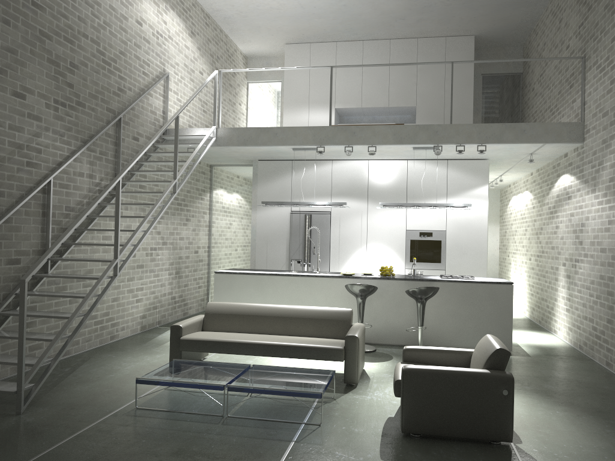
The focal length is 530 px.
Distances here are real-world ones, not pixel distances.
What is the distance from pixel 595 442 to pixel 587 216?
4147 mm

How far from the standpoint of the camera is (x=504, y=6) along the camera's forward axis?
1008 cm

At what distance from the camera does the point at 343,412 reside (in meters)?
4.70

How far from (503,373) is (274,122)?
1017 centimetres

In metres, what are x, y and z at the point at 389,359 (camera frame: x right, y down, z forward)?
(1.05, 1.65, 6.80)

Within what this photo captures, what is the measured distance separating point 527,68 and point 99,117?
29.5 feet

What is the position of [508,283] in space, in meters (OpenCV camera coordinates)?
(2.81, 0.74, 7.44)

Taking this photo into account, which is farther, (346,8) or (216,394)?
(346,8)

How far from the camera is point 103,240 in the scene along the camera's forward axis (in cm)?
720

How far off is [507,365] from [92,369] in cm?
496

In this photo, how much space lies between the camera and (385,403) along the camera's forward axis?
4.99 metres

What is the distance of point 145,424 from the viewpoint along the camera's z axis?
4280 mm

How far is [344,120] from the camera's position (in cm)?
1279

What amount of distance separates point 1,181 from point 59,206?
3.06 feet

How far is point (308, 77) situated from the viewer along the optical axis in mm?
12157

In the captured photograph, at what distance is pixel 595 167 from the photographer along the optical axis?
23.5ft

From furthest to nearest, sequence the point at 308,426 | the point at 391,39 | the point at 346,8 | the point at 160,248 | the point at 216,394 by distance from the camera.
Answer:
1. the point at 391,39
2. the point at 346,8
3. the point at 160,248
4. the point at 216,394
5. the point at 308,426

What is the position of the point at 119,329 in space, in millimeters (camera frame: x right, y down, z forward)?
(-2701, 1417, 7641)

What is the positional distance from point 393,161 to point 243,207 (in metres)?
3.21

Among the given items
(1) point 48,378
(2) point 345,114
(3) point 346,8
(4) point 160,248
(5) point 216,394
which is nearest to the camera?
(5) point 216,394

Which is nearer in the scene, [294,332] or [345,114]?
[294,332]

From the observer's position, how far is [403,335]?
7.70m

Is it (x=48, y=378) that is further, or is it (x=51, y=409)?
(x=48, y=378)
